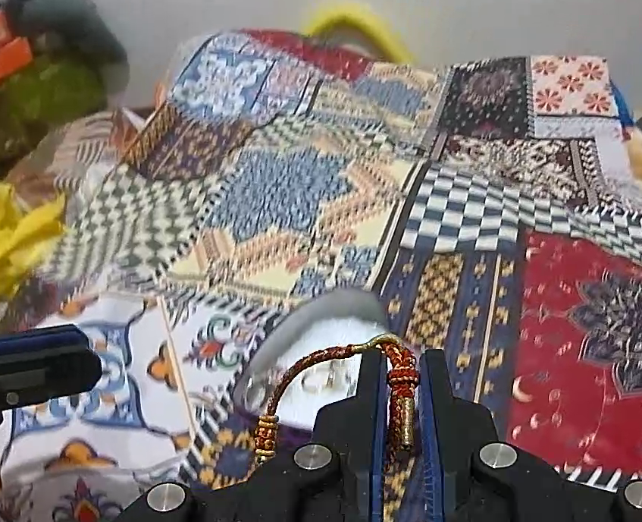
Prompt: In this picture, how far from the camera is the surface at <415, 240>? Give it in metres. Just the number.
Response: 0.334

Prompt: The surface at <382, 42> nearer to the lens than the surface at <248, 322>?
Response: no

Prompt: What is the depth value of the surface at <616, 369>? Give it in metres. Just the number.
Response: 0.209

Prompt: distance from camera to the surface at <254, 423>? Give it in metres. Just the number.
Response: 0.216

